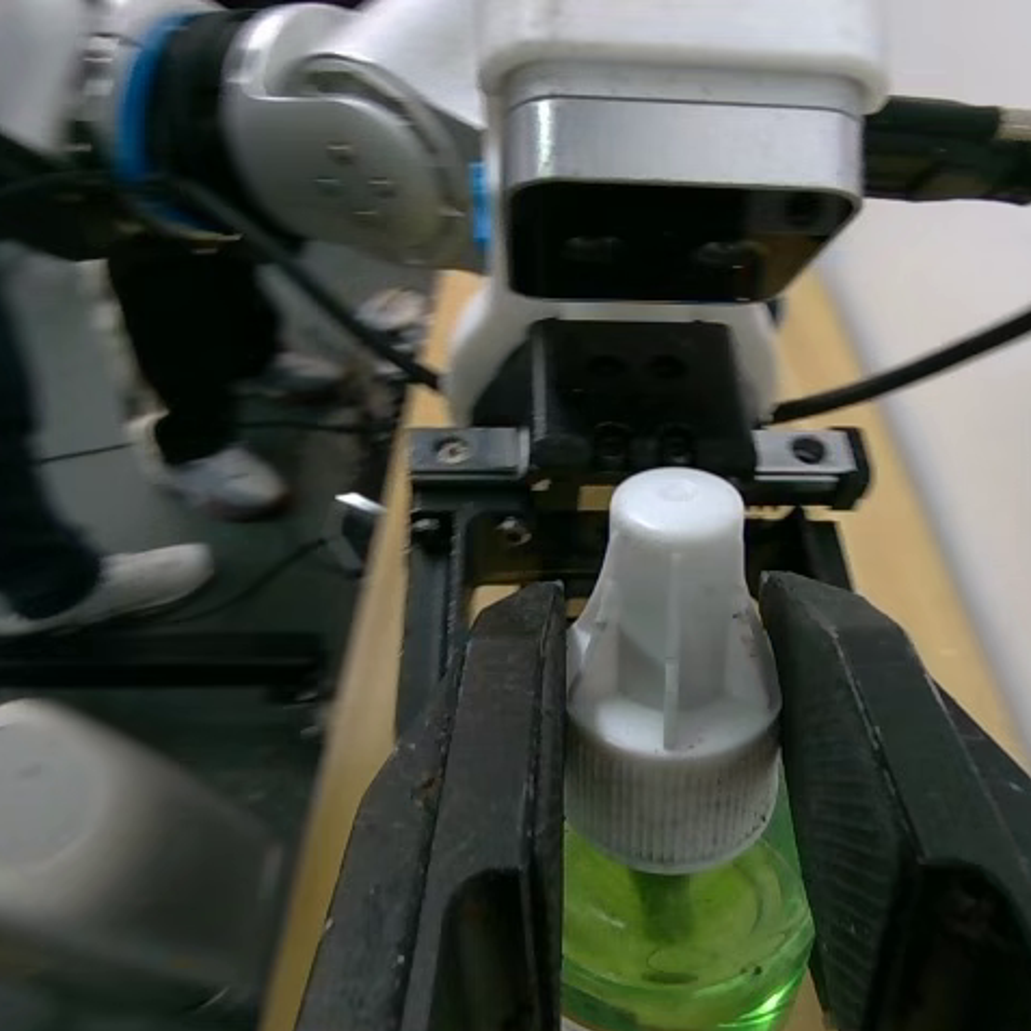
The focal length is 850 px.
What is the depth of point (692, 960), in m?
0.10
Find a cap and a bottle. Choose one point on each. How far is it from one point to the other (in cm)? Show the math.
Cap: pixel (673, 697), depth ≈ 8.7 cm
Bottle: pixel (688, 917), depth ≈ 10.0 cm
Offset across the image ≈ 2.9 cm
Depth offset = 10.0 - 8.7 = 1.3 cm
Distance = sqrt(offset across the image^2 + depth offset^2) = sqrt(2.9^2 + 1.3^2) = 3.2 cm
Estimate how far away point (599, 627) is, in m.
0.09
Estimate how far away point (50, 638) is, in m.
1.00
